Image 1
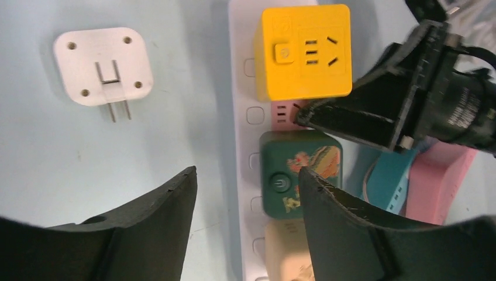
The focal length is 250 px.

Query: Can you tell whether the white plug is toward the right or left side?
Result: left
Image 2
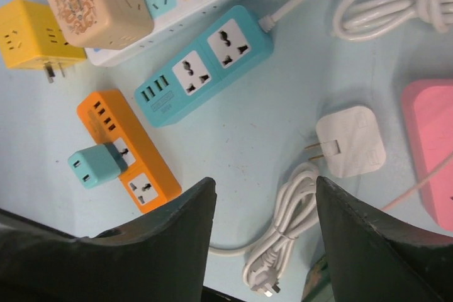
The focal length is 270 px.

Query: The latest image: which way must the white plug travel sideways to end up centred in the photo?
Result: left
